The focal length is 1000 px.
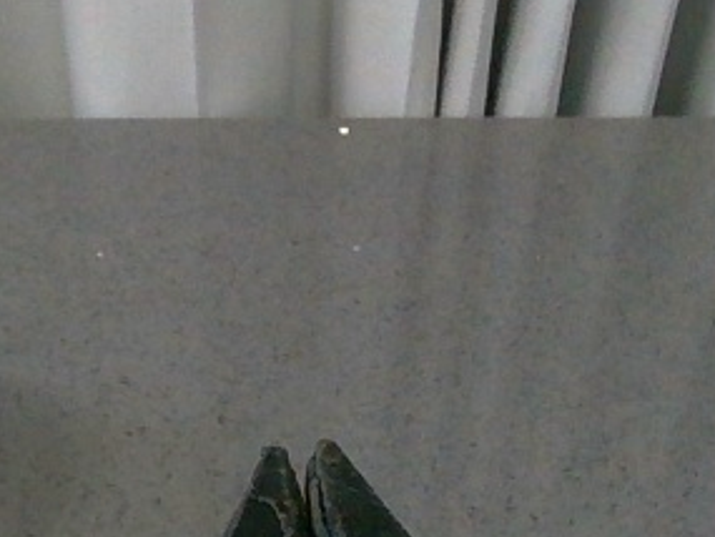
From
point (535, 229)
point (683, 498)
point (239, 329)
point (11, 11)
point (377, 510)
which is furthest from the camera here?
point (11, 11)

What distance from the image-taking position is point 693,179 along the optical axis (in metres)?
0.67

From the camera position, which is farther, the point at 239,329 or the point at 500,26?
the point at 500,26

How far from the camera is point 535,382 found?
48.0 centimetres

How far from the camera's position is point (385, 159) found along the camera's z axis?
2.177 feet

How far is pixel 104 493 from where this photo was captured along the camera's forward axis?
1.301ft

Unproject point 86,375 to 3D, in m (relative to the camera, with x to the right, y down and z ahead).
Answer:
(-0.127, 0.050, 0.456)

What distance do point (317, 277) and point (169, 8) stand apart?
0.22 meters

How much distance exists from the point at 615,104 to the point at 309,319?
32.7 centimetres

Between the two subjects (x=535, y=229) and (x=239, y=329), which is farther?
(x=535, y=229)

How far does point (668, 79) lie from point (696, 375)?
1.016ft

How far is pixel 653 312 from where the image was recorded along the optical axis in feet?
1.76

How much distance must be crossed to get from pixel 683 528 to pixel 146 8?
1.438 ft

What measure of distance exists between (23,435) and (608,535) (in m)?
0.24

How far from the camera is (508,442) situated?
1.455ft

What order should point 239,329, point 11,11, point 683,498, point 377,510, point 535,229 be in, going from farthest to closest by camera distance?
point 11,11
point 535,229
point 239,329
point 683,498
point 377,510

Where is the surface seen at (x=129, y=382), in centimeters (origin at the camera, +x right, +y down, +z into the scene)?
(-10.6, 5.3, 45.3)

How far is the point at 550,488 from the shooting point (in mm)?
423

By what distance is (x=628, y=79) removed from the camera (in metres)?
0.71

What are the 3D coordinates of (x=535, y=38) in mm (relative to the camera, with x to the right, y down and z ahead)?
(115, -151, 675)

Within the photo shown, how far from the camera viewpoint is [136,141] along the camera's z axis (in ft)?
2.17

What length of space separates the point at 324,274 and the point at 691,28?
13.34 inches
